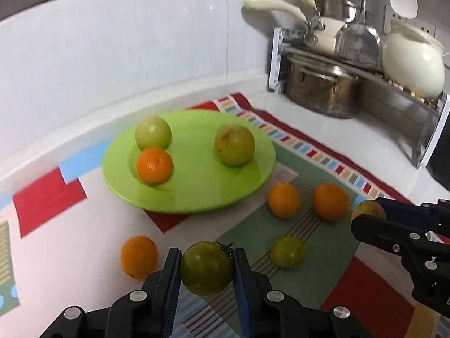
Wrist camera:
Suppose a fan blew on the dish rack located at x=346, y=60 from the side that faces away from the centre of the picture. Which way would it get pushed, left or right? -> left
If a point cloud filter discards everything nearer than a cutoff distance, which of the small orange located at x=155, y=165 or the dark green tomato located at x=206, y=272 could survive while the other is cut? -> the small orange
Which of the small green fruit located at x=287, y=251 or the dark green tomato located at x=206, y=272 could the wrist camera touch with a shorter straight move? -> the dark green tomato
